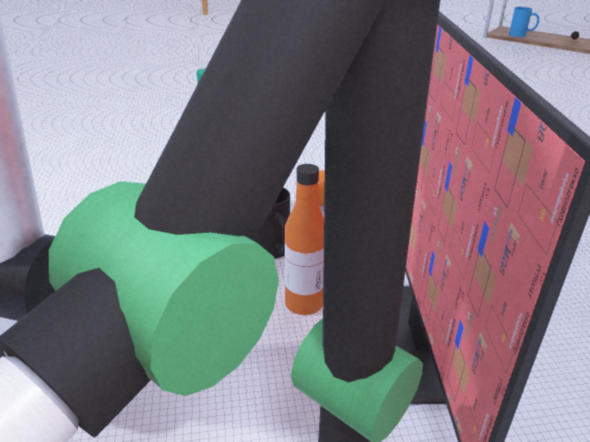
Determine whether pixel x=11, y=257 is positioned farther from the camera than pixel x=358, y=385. Yes.
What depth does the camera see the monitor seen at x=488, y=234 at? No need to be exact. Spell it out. Four hundred thirty-nine millimetres.
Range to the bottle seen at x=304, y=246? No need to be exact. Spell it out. Seven hundred eighteen millimetres.
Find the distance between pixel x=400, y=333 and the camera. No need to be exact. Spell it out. Seven hundred forty-four millimetres.
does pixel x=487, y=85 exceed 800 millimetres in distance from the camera No.
